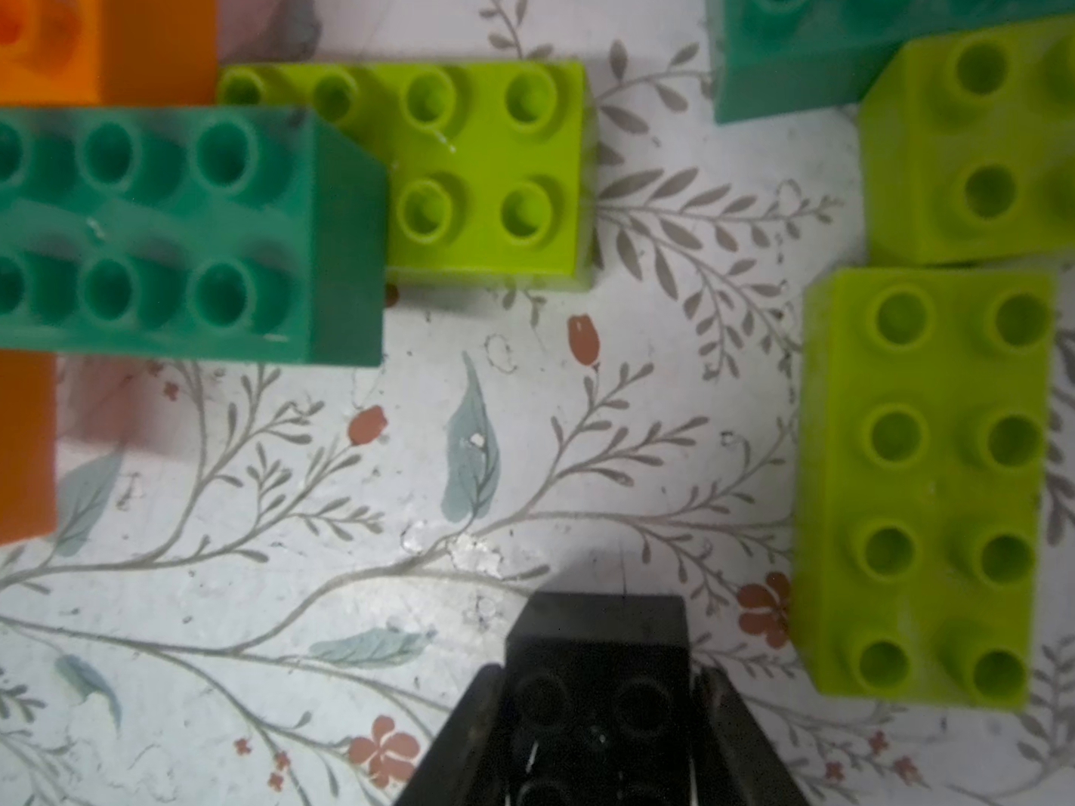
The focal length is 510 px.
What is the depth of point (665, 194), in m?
0.100
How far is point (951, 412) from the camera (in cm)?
7.6
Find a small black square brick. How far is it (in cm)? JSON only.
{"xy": [599, 720], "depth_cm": 8.3}
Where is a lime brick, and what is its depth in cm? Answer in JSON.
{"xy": [921, 485], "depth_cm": 7.7}
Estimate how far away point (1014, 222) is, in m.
0.075
